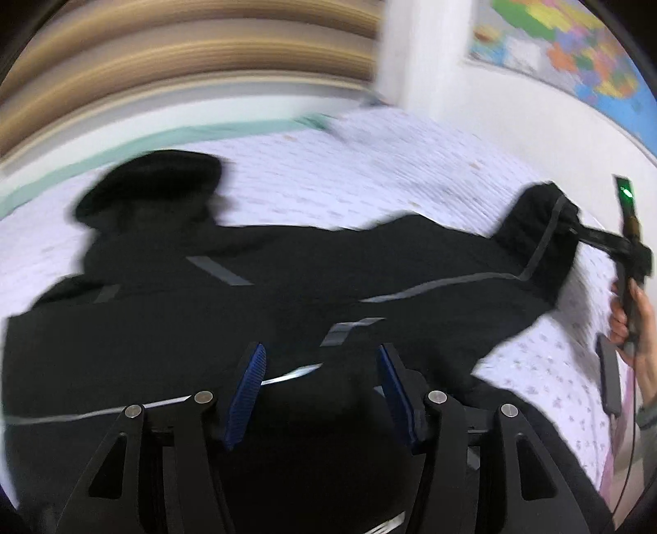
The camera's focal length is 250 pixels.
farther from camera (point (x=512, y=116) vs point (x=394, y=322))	point (x=512, y=116)
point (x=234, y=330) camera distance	9 inches
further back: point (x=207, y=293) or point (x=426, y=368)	point (x=207, y=293)
